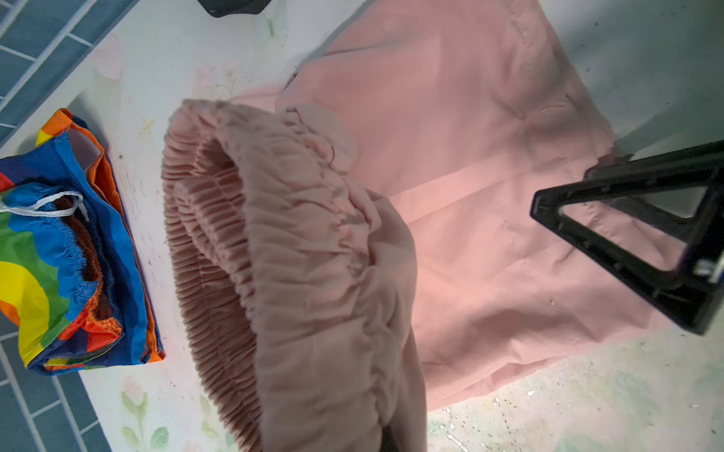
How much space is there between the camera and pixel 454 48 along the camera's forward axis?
21.2cm

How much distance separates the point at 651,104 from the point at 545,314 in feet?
0.541

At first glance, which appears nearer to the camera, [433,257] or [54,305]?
[433,257]

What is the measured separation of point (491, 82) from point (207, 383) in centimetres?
28.9

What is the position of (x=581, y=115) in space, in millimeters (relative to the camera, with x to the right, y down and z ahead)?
(178, -95, 198)

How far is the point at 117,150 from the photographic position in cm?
32.4

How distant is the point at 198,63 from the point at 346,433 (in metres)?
0.356

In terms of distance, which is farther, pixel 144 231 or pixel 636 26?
pixel 144 231

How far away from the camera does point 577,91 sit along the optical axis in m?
0.196

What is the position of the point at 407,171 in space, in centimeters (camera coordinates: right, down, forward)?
(5.0, -6.3, 23.4)

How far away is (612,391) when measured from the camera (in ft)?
0.714

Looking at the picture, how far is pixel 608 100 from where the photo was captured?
0.192 metres

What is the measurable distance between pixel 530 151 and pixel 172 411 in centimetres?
53.1

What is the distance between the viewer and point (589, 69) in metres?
0.193

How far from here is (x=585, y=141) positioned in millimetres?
199

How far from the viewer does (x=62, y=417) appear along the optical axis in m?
0.434

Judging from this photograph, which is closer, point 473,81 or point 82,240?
point 473,81
